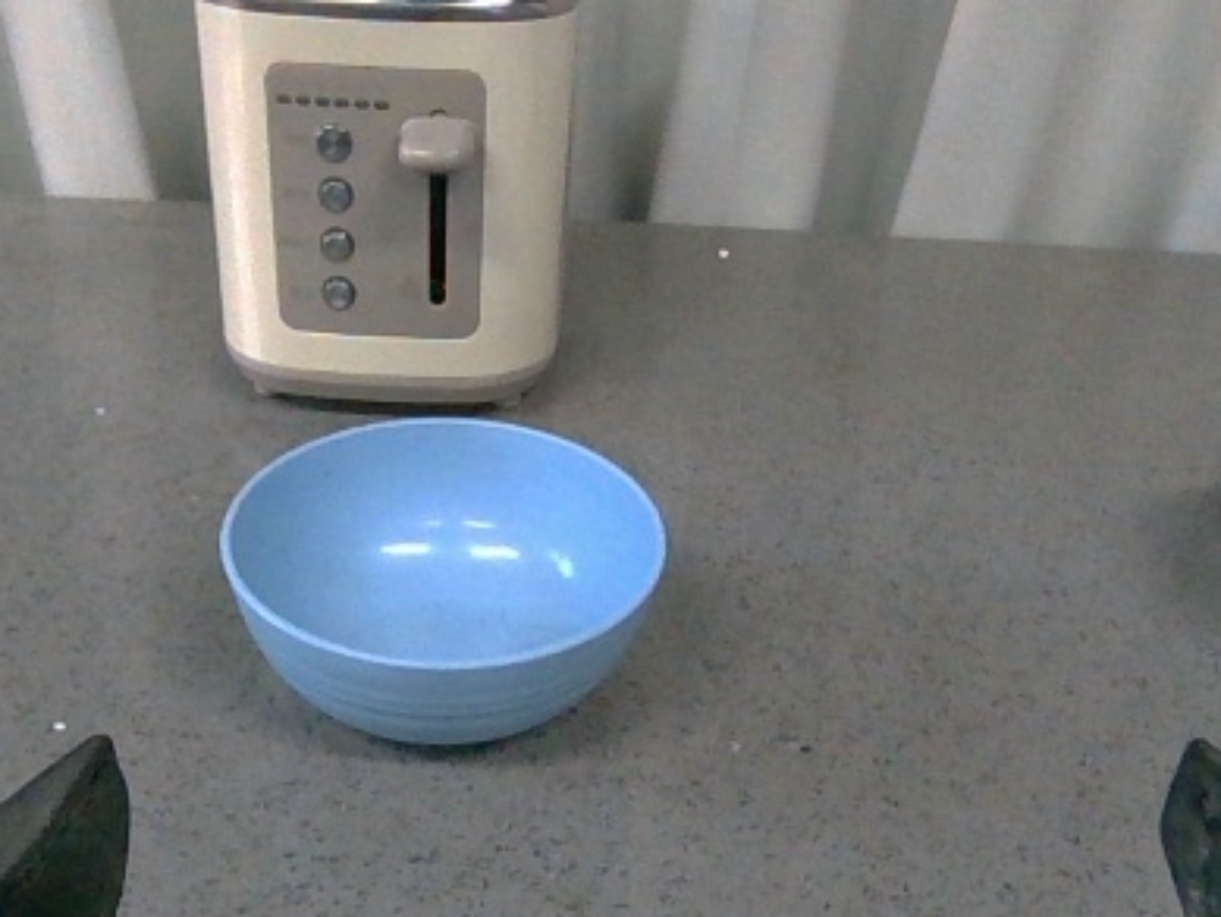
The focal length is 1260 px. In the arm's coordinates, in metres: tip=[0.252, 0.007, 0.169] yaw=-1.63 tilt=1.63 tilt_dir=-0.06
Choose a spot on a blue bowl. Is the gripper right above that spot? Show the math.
Blue bowl: at (444, 573)
Going straight down, the gripper lands: below the picture
Error right in the picture ≈ -0.029 m
Error up in the picture ≈ 0.306 m
Picture right, in the arm's axes = (cos(yaw), sin(yaw)) = (cos(-1.63), sin(-1.63)) = (-0.059, -0.998)
Picture up, in the arm's axes = (-sin(yaw), cos(yaw)) = (0.998, -0.059)
Move = error right × picture right + error up × picture up = -0.029 × (-0.059, -0.998) + 0.306 × (0.998, -0.059) = (0.307, 0.011) m
New position = tip + move = (0.252, 0.007) + (0.307, 0.011) = (0.559, 0.018) m
Distance to move = √(0.307² + 0.011²) = 0.307 m
Lined up (within 0.02 m)? 0.307 ≥ 0.02, so no
